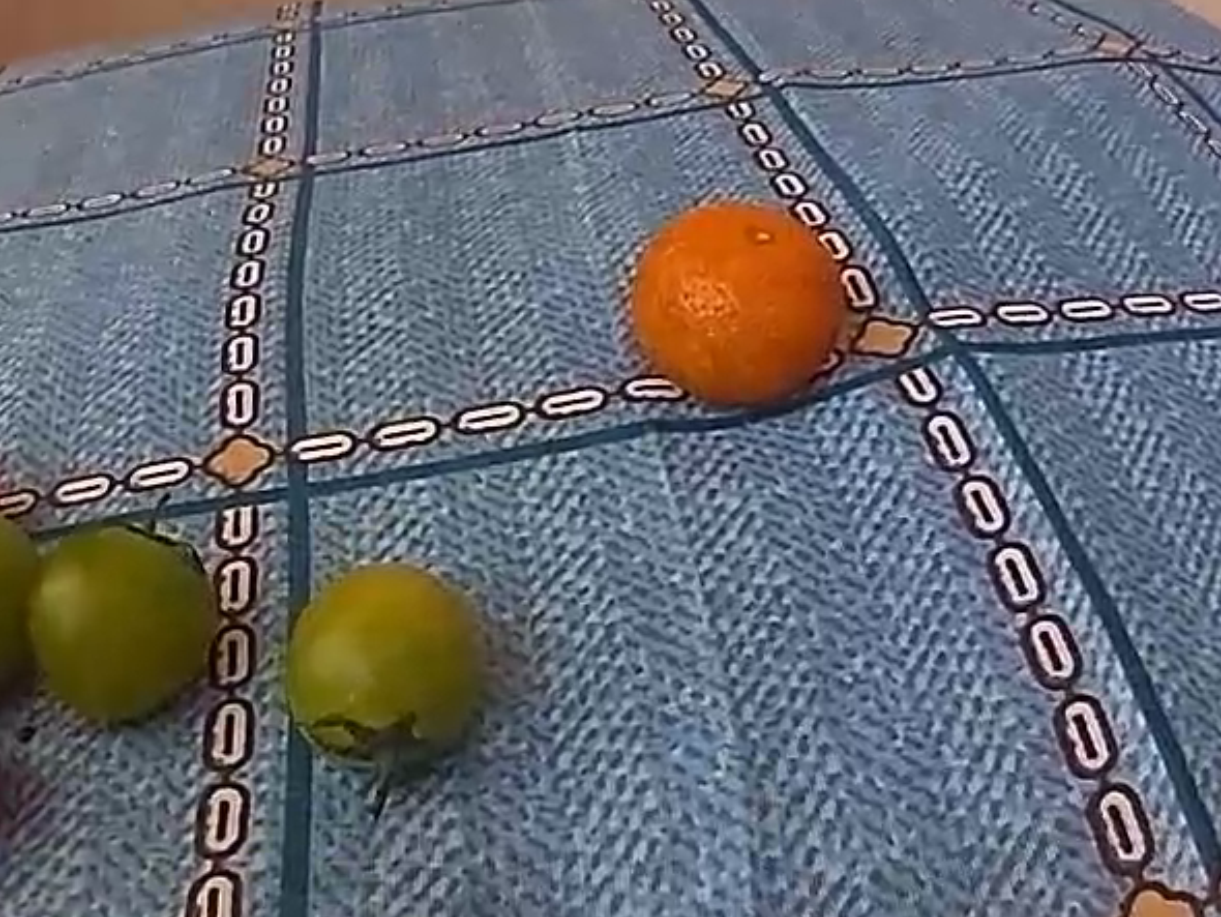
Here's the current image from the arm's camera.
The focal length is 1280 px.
Is the lone green tomato at 379,661 closer to the right or left edge of the photo? left
Suppose a pointer is wrongly resting on the lone green tomato at 379,661 instead of the orange at 737,301. To fix it, should it slide left or right in the picture? right
